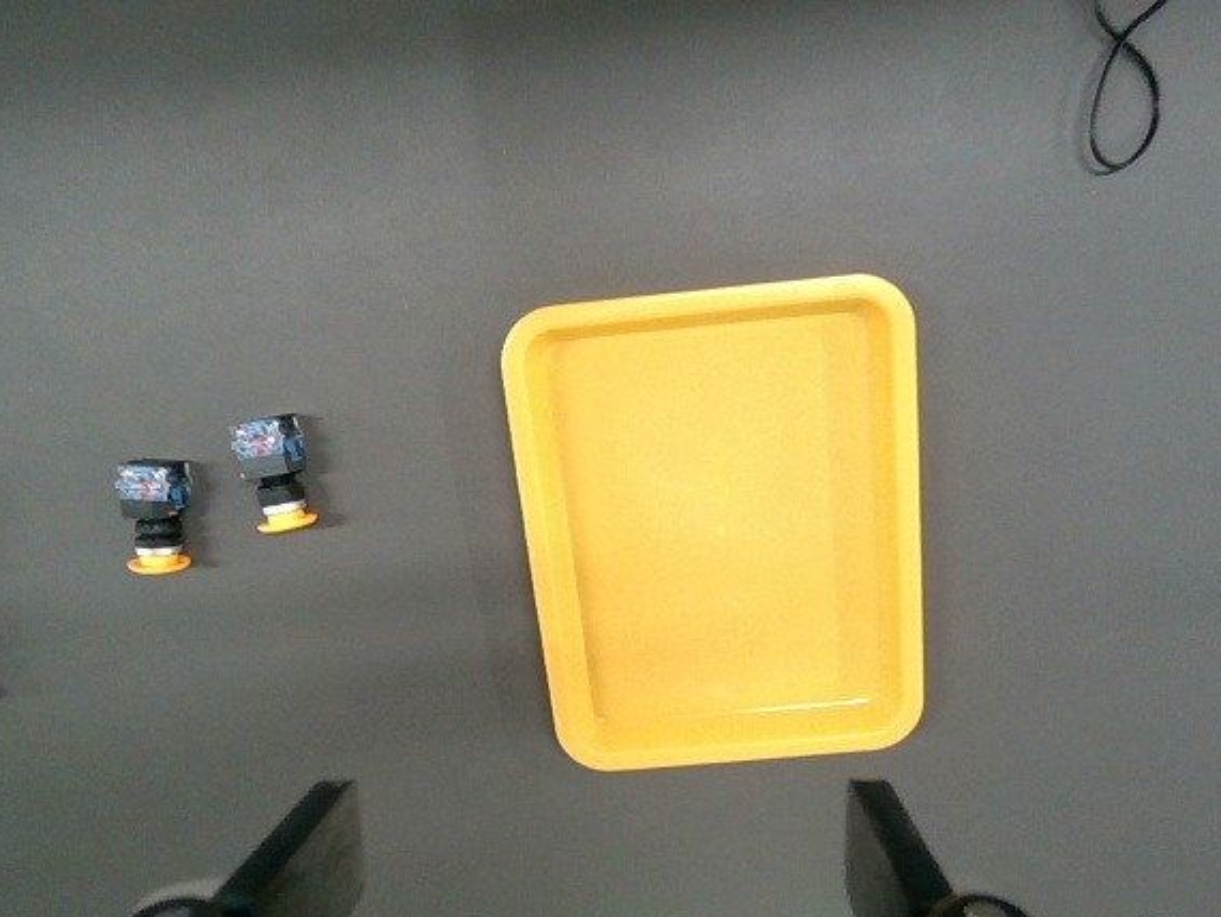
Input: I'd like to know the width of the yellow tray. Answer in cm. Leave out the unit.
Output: 26.6
